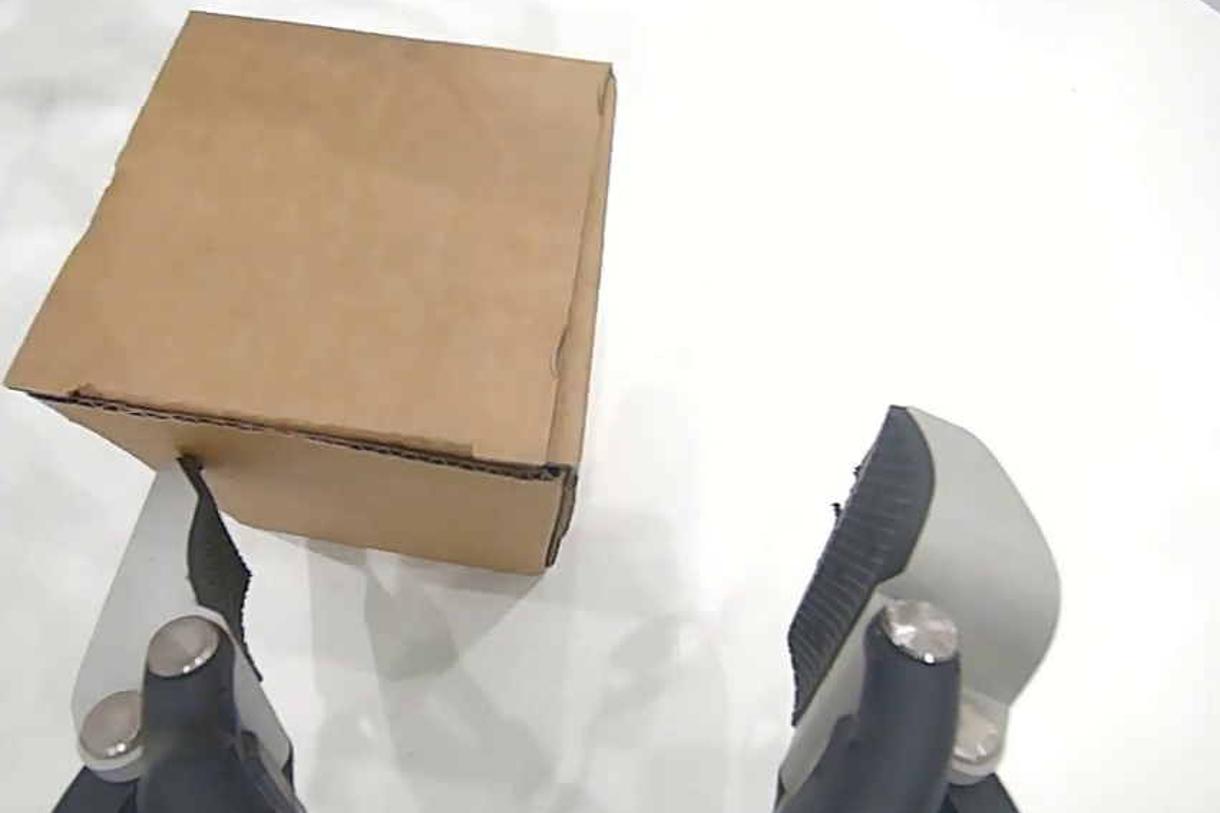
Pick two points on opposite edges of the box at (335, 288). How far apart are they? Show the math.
Real size ≈ 8.4 cm
Endpoints: (70, 253), (595, 323)
Size in pixels = √((595 - 70)² + (323 - 253)²) = 530 px
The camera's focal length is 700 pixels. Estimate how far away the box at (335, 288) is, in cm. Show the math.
Depth = focal length × real size / size in pixels = 700 × 8.4 / 530 = 11.1 cm
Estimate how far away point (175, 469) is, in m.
0.112
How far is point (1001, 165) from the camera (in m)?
0.230
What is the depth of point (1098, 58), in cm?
25.2
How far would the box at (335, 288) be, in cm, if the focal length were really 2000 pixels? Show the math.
Depth = focal length × real size / size in pixels = 2000 × 8.4 / 530 = 31.7 cm
